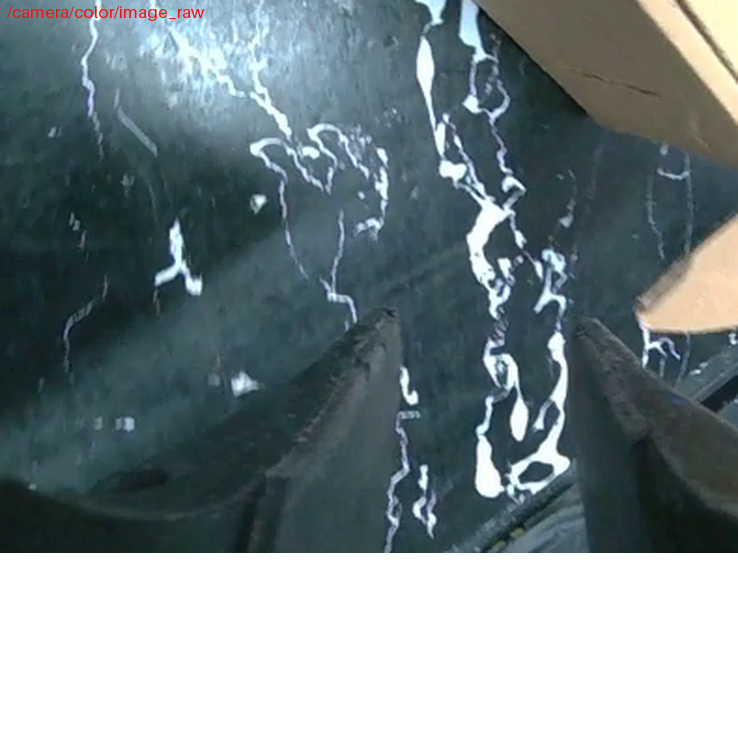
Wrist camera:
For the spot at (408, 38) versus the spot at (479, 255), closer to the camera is the spot at (408, 38).
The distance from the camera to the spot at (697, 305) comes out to 171 millimetres.
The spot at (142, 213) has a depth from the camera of 162 millimetres.
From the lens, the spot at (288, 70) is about 166 millimetres away.
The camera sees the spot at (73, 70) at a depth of 146 millimetres.
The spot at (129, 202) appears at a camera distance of 160 millimetres.
